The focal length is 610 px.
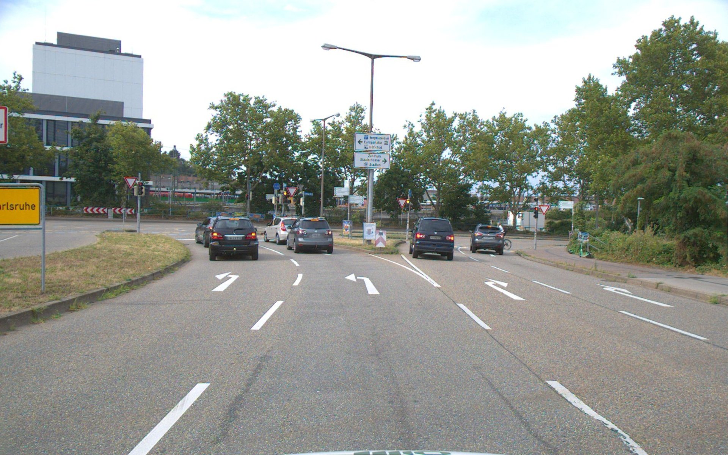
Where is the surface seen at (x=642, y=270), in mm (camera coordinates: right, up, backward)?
(9679, -1588, -21778)

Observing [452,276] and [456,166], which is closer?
[452,276]

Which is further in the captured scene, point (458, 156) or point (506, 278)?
point (458, 156)

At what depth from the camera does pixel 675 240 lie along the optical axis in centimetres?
2404

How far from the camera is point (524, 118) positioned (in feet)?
252

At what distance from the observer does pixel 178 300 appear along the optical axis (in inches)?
439

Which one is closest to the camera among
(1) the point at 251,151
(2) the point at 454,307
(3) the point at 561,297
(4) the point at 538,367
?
(4) the point at 538,367

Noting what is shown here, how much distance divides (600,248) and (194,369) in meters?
29.4

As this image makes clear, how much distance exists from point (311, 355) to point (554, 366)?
107 inches

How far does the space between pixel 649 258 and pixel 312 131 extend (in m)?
46.1

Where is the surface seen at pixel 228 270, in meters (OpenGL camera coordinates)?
(-4.09, -1.29, -17.63)

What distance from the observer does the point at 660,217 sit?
25152 millimetres

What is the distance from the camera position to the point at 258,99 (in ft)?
213

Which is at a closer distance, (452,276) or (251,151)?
(452,276)

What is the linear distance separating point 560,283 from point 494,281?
212cm

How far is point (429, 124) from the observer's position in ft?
242

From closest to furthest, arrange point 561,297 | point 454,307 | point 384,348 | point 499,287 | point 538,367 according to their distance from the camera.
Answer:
point 538,367 < point 384,348 < point 454,307 < point 561,297 < point 499,287

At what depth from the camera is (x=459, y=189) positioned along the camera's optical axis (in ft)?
258

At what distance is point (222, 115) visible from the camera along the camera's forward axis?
209 ft

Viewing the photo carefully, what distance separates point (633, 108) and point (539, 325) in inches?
2382

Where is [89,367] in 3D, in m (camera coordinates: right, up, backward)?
(-2.86, -1.39, -6.24)

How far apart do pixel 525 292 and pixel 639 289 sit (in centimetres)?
430

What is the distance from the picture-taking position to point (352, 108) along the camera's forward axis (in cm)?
6982
